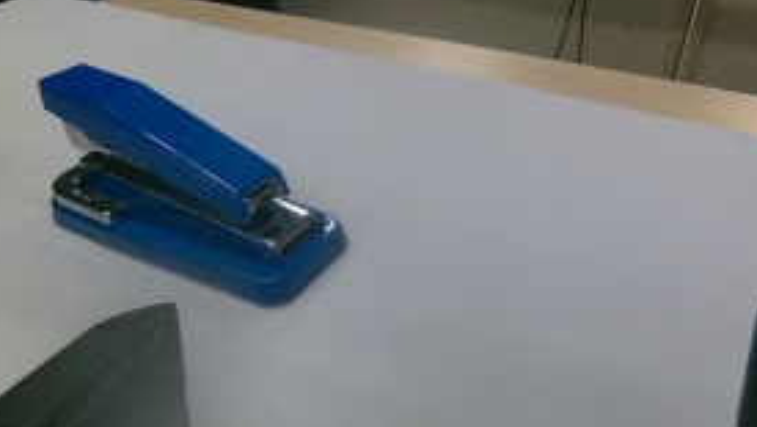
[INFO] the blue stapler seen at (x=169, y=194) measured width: 6 centimeters.
